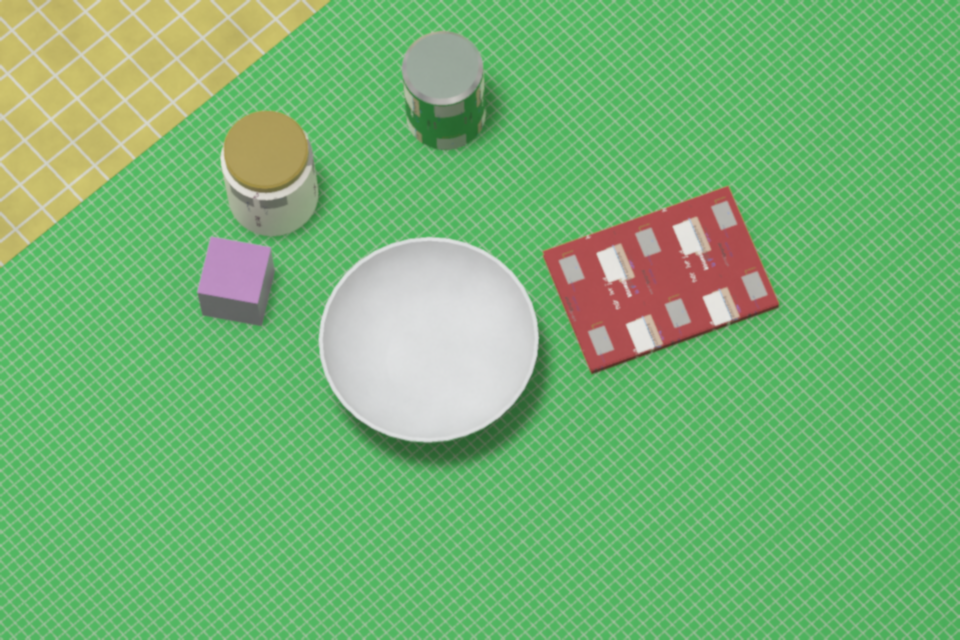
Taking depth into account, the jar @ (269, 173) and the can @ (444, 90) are 0.6 ft apart.
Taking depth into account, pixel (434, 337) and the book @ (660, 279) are 0.7 ft apart.
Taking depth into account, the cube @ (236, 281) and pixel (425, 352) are 0.6 ft apart.
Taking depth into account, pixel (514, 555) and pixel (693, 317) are 0.9 ft apart.
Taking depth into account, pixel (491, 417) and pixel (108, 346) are 1.2 ft apart.
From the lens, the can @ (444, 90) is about 12.9 ft away.
